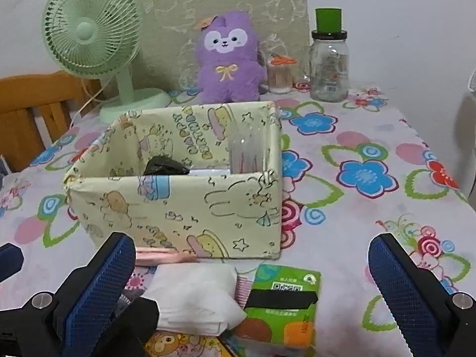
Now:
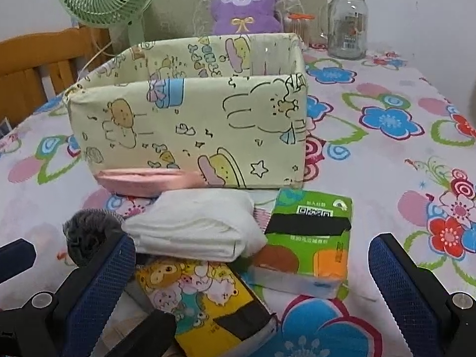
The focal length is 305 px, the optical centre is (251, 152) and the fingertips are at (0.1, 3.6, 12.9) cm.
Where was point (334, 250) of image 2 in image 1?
[301, 322]
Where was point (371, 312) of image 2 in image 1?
out of view
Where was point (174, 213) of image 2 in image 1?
[170, 297]
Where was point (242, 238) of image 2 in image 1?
[224, 320]
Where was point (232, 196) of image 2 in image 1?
[217, 276]
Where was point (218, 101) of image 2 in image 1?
[201, 195]
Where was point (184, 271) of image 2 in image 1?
[181, 341]
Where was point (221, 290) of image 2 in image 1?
[211, 356]
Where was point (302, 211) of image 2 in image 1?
[276, 287]
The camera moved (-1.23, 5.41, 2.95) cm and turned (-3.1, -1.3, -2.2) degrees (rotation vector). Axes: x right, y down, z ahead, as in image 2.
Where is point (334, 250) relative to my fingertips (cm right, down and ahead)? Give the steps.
In image 1: (301, 322)
Lens distortion: too large to triangulate
Depth ≈ 16.4 cm
Right of the camera ≈ 4.8 cm
Down from the camera ≈ 5.7 cm
Offset = (right, down, depth) - fingertips = (4.8, 5.7, 16.4) - (0.1, 3.6, 12.9) = (4.7, 2.1, 3.5) cm
Between the fingers? no
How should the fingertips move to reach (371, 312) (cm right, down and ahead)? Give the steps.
In image 1: out of view, so can't triangulate
Depth ≈ 15.1 cm
Right of the camera ≈ 7.0 cm
Down from the camera ≈ 9.4 cm
Offset = (right, down, depth) - fingertips = (7.0, 9.4, 15.1) - (0.1, 3.6, 12.9) = (6.9, 5.8, 2.2) cm
Between the fingers? no
